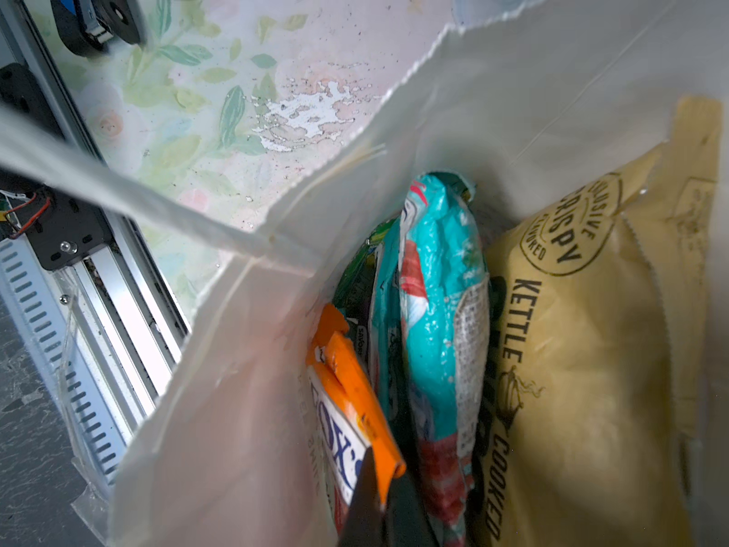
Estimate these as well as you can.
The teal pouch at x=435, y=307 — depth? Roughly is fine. From the viewpoint of this photo, the teal pouch at x=435, y=307 is 10 centimetres away.
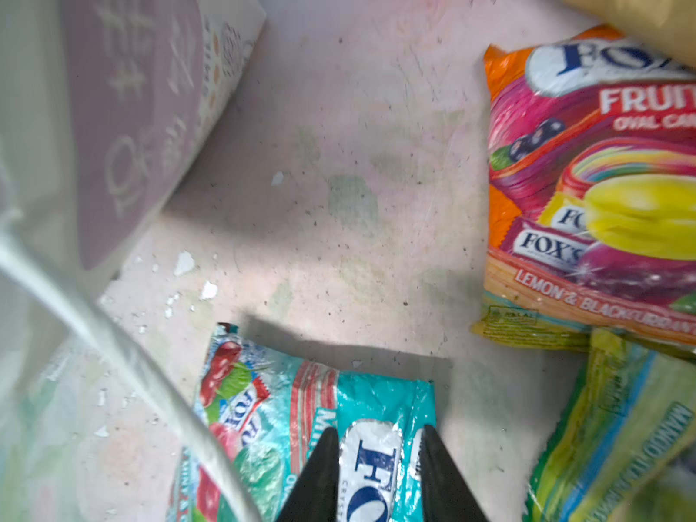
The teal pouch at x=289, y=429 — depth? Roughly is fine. From the viewpoint of this photo, the teal pouch at x=289, y=429 is 15 centimetres away.
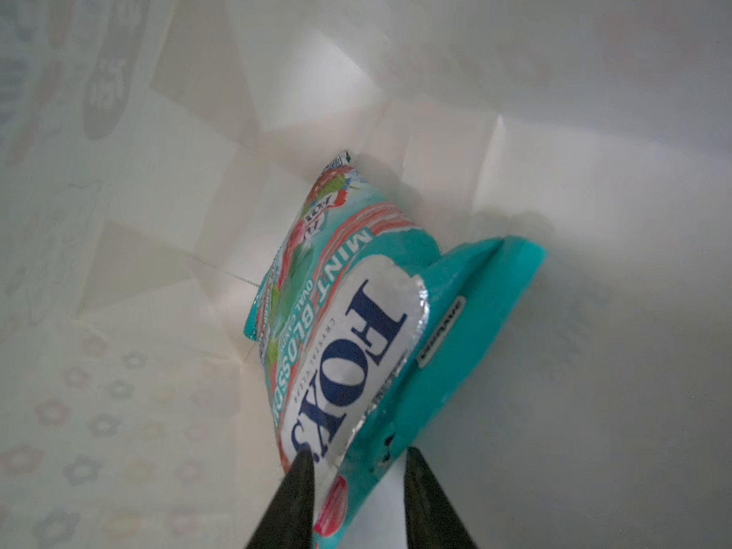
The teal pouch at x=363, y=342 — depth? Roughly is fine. From the viewpoint of this photo, the teal pouch at x=363, y=342 is 10 centimetres away.
